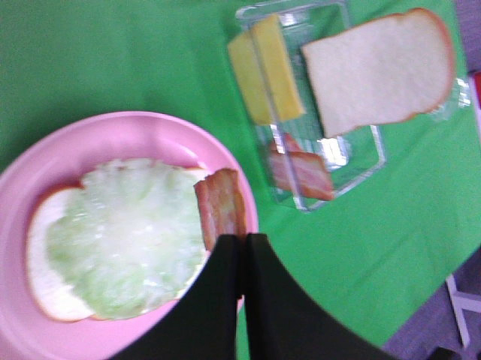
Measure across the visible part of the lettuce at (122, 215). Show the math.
Actual size ≈ 11.5 cm
Edge pixels: (117, 161), (132, 316)
Size in the image = sqrt((132 - 117)^2 + (316 - 161)^2) = 156 px
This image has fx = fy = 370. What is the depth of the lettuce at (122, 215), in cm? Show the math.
Distance from the camera = focal length * actual size / size in the image = 370 * 11.5 / 156 = 27.3 cm
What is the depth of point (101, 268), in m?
0.261
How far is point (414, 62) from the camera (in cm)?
34.0
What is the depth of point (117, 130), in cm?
28.0
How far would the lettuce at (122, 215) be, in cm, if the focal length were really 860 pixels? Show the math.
Distance from the camera = focal length * actual size / size in the image = 860 * 11.5 / 156 = 63.4 cm
